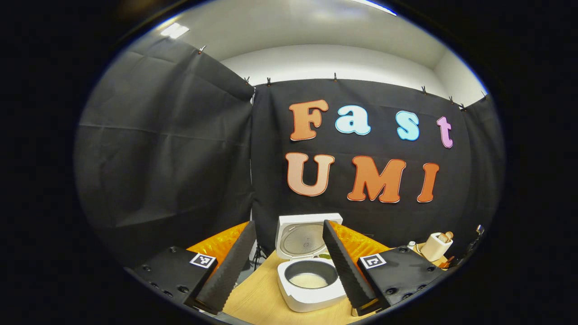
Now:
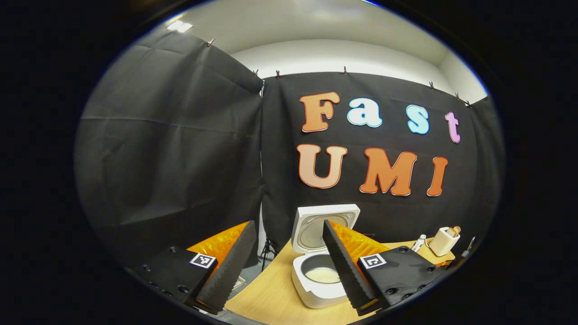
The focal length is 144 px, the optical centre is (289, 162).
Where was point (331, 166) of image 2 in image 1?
[318, 175]
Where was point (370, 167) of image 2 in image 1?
[358, 175]
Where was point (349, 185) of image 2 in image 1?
[336, 193]
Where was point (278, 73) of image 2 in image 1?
[269, 80]
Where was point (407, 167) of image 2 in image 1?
[396, 174]
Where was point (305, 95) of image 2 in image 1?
[294, 103]
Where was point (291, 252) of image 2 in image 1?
[277, 258]
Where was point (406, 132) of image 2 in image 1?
[395, 139]
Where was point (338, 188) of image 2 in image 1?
[326, 195]
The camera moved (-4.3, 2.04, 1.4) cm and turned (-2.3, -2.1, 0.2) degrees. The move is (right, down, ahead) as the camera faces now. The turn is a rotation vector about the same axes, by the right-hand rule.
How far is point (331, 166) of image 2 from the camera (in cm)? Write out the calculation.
In image 1: (318, 175)
Lens distortion: small
With the camera's turn undone = (318, 175) rotated by (2.3, 2.1, -0.2) degrees = (323, 169)
Disparity in x = 323 − 331 = -8 px, too small to triangulate
Depth ≈ 85.6 cm
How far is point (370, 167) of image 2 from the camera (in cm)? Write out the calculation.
In image 1: (358, 175)
Lens distortion: too large to triangulate
Depth ≈ 76.8 cm
